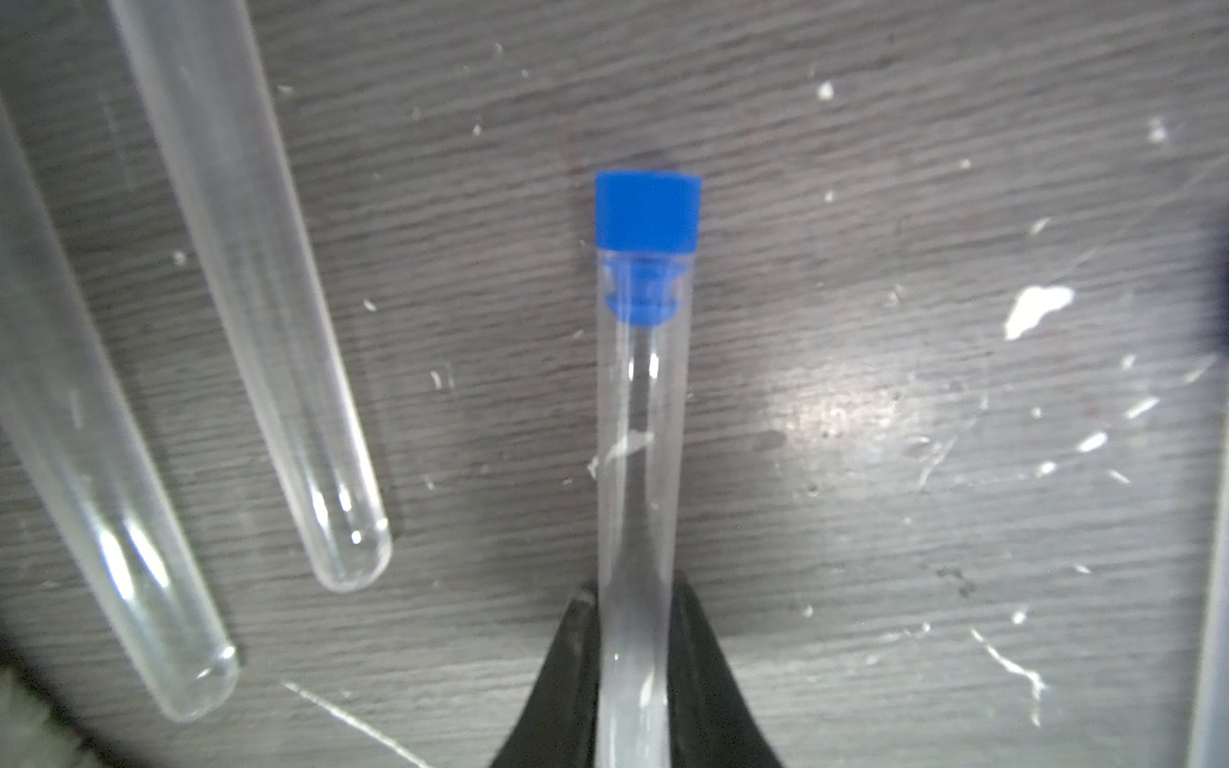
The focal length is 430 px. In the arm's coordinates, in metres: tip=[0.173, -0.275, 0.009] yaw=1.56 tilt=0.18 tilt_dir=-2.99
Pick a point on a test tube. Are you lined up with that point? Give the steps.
Test tube: at (189, 41)
Spot straight below the gripper: (622, 614)
Offset right in the image ≈ -0.067 m
Offset up in the image ≈ 0.103 m
Image right, in the arm's axes = (cos(yaw), sin(yaw)) = (cos(1.56), sin(1.56)) = (0.011, 1.000)
Image up, in the arm's axes = (-sin(yaw), cos(yaw)) = (-1.000, 0.011)
Move = offset right · image right + offset up · image up = -0.067 · (0.011, 1.000) + 0.103 · (-1.000, 0.011) = (-0.104, -0.066) m
Target = tip + move = (0.173, -0.275) + (-0.104, -0.066) = (0.069, -0.341) m
Length of the move = √((-0.104)² + (-0.066)²) = 0.123 m
Lined up (within 0.02 m)? 0.123 ≥ 0.02, so no
